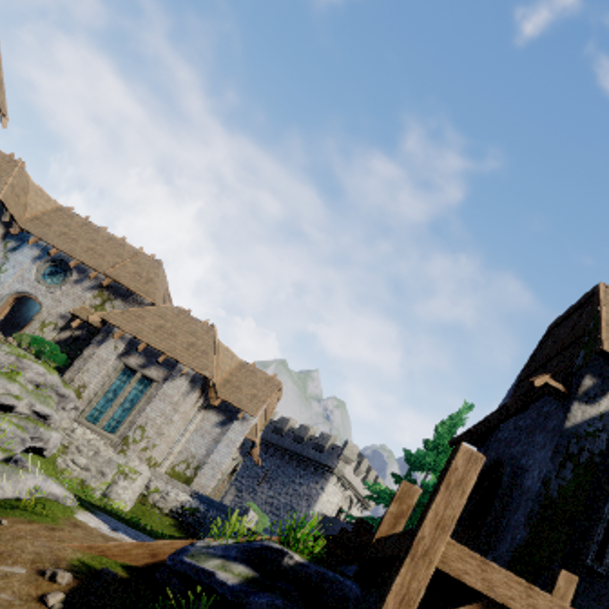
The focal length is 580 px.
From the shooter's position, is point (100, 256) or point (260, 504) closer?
point (100, 256)

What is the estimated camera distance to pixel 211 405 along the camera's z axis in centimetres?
3483

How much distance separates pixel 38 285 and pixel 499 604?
3665cm

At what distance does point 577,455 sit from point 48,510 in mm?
11423

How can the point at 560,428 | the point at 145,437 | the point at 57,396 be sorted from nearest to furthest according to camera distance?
the point at 560,428 → the point at 57,396 → the point at 145,437

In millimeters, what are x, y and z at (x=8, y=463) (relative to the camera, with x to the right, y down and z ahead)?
(-6905, 3949, 15101)

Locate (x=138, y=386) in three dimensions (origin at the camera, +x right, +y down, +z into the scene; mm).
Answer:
(-8463, 4662, 32754)

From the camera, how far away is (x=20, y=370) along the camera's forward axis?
2759 centimetres

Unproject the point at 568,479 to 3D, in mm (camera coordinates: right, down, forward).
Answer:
(5272, 3499, 10508)

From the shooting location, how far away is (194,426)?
34.7 metres

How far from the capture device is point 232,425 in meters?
34.7

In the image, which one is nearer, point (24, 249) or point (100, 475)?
point (100, 475)

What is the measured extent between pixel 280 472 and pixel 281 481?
99cm

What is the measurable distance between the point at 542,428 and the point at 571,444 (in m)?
1.49

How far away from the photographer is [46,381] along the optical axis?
2834cm

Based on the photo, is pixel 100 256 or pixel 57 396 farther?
pixel 100 256

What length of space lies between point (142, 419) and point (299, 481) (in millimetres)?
25981

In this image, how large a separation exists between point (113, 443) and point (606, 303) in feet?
84.2

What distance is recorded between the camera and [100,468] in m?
30.3

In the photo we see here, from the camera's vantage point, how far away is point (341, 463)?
52.9 metres

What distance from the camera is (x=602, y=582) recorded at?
9854 millimetres

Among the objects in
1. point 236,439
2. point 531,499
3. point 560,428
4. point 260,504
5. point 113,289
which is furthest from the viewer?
point 260,504

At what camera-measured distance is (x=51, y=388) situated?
27.5 metres
